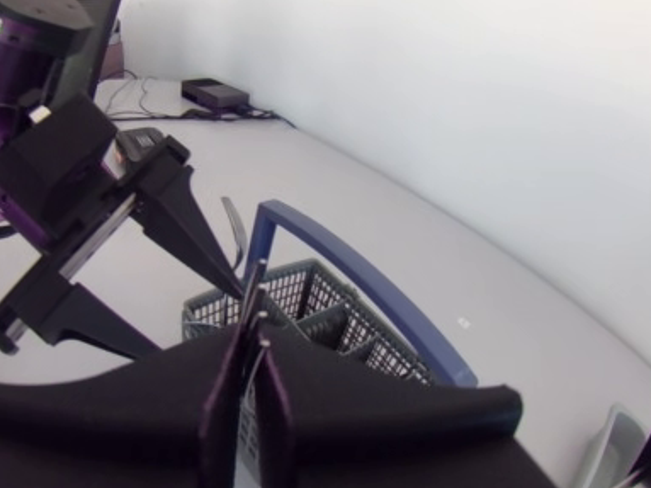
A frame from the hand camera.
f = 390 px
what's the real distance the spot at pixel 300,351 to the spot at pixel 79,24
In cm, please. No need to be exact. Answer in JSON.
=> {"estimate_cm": 18}
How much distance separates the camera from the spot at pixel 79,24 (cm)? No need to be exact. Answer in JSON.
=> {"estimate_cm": 14}
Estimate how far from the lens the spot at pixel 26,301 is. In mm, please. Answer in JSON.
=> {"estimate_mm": 142}
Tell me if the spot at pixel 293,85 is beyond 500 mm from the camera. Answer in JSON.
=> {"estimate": true}
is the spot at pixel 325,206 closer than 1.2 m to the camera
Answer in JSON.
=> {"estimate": true}
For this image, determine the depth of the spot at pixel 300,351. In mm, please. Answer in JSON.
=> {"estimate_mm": 78}
